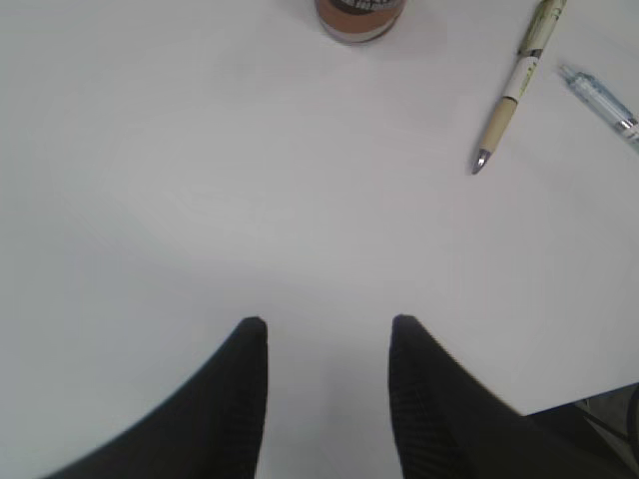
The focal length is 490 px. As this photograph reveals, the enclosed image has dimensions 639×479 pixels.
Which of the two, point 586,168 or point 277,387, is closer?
point 277,387

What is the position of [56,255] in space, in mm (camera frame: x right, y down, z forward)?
(-158, 20, 297)

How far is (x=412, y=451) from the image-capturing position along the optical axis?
0.097 m

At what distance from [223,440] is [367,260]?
0.245 meters

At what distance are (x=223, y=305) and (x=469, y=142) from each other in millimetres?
193

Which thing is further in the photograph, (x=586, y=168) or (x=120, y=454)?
(x=586, y=168)

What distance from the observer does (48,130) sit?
0.303 m

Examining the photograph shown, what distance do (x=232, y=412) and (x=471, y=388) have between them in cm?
4.1

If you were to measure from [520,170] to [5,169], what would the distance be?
0.326m

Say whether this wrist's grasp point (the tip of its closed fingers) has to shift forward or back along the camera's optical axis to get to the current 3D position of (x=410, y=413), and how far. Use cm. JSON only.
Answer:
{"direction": "back", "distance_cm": 2.4}

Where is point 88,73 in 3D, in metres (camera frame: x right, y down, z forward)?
(-0.144, -0.093, 0.309)

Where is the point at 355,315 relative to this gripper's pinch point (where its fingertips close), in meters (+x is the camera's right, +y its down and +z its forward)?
(0.021, 0.027, 0.191)

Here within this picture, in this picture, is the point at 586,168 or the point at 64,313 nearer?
the point at 64,313

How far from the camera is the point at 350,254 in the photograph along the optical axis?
1.032 ft

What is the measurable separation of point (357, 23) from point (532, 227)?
173 mm

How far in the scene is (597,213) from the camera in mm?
334

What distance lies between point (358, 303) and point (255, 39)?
18.4cm

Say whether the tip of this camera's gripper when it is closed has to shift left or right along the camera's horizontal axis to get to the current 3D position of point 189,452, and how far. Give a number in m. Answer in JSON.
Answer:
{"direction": "left", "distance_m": 0.020}

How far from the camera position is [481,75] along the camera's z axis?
33.5cm

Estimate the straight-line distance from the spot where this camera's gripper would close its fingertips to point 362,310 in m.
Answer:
0.195

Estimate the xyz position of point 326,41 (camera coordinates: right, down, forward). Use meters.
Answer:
(0.005, -0.120, 0.326)

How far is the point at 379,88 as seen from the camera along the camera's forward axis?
32.7 cm

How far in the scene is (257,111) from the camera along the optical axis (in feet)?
1.040

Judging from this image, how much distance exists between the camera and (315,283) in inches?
12.22

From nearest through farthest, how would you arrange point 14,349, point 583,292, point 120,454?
point 120,454 < point 14,349 < point 583,292

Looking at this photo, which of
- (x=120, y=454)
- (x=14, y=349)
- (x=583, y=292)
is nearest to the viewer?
(x=120, y=454)

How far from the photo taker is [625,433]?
0.339m
